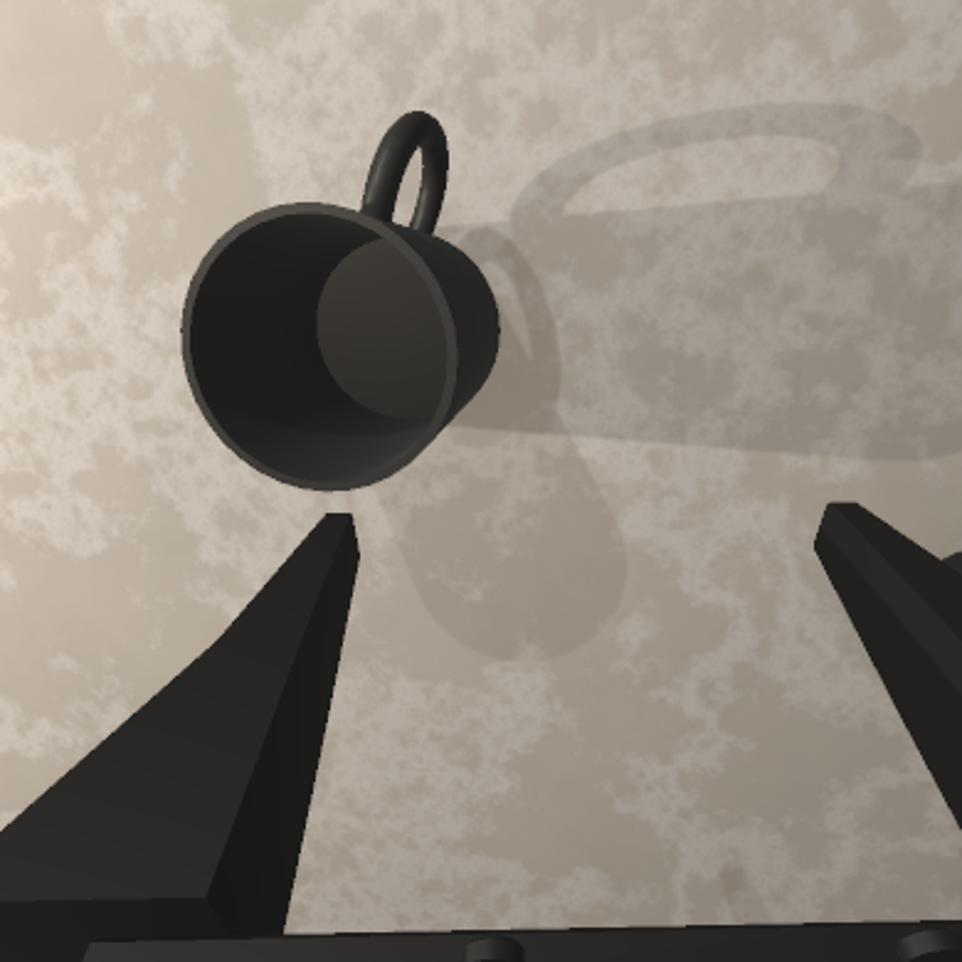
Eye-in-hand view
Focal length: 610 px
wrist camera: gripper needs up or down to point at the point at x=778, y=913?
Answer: down
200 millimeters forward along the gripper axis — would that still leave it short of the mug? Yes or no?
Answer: no
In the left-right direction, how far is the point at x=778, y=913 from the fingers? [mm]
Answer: 128 millimeters right
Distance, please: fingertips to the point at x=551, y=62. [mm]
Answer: 210 millimeters
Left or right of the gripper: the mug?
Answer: left
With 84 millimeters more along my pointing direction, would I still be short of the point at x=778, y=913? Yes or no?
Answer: no
